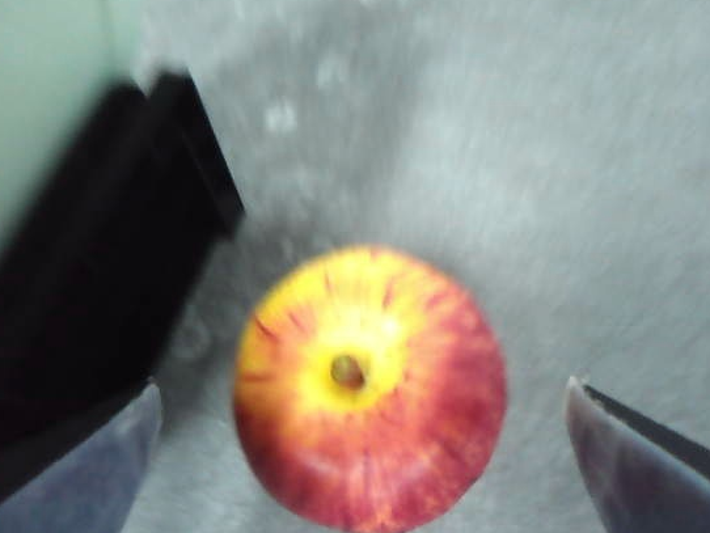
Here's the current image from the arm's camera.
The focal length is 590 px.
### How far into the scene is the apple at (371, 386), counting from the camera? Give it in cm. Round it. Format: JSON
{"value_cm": 14}

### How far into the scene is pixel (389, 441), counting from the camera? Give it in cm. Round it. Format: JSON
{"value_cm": 13}

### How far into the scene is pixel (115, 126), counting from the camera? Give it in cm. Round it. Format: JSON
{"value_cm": 15}

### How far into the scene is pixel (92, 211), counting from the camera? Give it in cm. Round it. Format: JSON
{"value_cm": 14}

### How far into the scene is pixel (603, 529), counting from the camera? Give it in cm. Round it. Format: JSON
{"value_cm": 18}

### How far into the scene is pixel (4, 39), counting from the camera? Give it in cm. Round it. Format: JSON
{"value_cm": 11}

